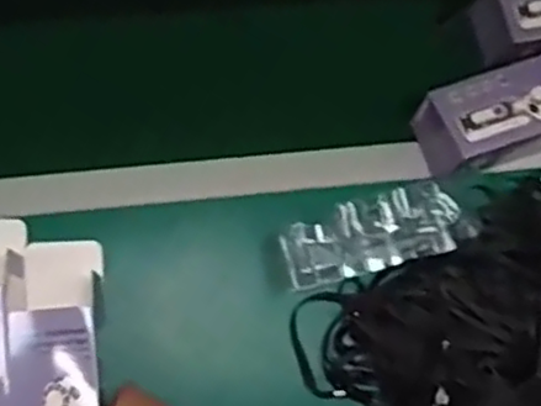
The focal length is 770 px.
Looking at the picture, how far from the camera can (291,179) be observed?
0.846 meters

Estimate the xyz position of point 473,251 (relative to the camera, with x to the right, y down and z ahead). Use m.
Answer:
(0.200, 0.049, 0.804)

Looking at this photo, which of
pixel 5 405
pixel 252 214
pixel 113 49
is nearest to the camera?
pixel 5 405

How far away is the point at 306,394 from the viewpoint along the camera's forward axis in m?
0.755

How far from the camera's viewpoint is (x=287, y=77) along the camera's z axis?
3.145 ft

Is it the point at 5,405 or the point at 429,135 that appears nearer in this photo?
the point at 5,405

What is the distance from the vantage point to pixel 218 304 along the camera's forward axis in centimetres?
77.3

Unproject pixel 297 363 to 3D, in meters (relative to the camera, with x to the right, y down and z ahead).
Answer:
(0.026, 0.158, 0.763)

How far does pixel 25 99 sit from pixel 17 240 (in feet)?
0.654

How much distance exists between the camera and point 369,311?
788 millimetres

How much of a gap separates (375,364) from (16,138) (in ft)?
1.542

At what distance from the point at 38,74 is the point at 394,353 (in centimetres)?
49.1

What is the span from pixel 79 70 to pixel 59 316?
32.4 cm

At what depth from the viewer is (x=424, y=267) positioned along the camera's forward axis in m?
0.796

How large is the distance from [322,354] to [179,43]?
0.399 m

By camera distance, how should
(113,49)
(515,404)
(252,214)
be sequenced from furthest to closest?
1. (113,49)
2. (252,214)
3. (515,404)

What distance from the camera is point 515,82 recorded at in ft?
2.698

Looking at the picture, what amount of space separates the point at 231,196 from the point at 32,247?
0.694 ft

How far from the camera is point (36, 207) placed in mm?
761

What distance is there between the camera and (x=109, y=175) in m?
0.788

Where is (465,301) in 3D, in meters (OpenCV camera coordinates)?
(0.181, 0.093, 0.754)

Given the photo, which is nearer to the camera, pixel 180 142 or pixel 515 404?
pixel 515 404

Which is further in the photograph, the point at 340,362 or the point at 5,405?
the point at 340,362
